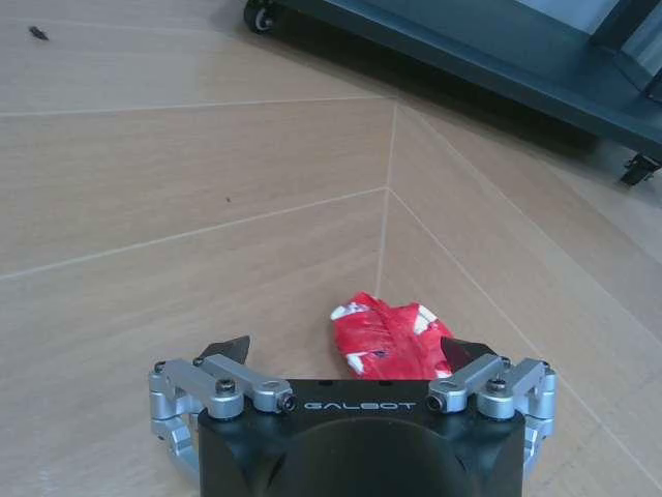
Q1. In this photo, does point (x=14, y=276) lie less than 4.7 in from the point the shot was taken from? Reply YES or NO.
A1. NO

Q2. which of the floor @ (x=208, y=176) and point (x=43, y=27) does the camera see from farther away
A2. point (x=43, y=27)

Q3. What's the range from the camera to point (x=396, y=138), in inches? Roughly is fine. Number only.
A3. 18

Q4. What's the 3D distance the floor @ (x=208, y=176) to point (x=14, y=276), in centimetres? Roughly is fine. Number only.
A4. 14

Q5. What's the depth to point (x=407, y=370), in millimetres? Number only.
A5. 216

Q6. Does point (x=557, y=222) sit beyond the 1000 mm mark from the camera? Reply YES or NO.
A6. NO

